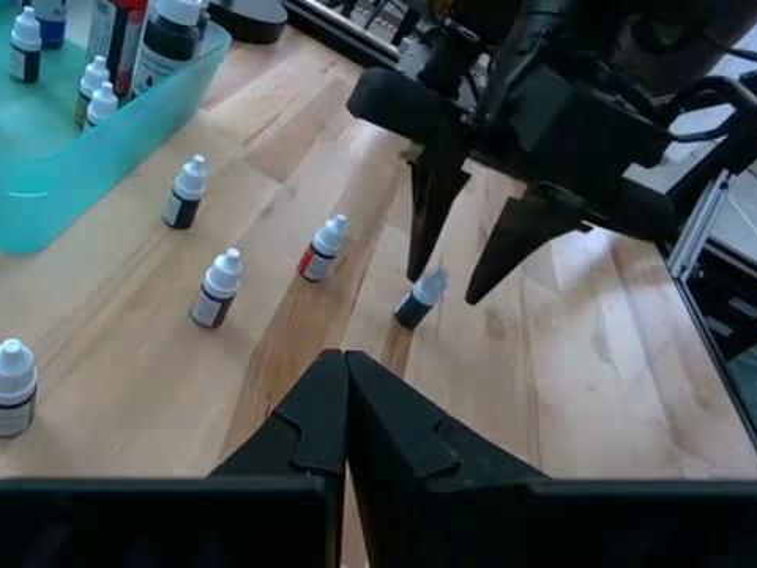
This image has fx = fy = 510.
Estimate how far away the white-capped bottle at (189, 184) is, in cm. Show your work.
Actual span ≈ 5.0 cm
Edge pixels: (174, 228), (200, 155)
Span in the image = √((200 − 174)² + (228 − 155)²) = 77 px
Depth = focal length × actual span / span in the image = 510 × 5.0 / 77 = 33.1 cm
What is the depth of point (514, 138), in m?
0.280
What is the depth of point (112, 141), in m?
0.285
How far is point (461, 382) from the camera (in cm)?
33.5
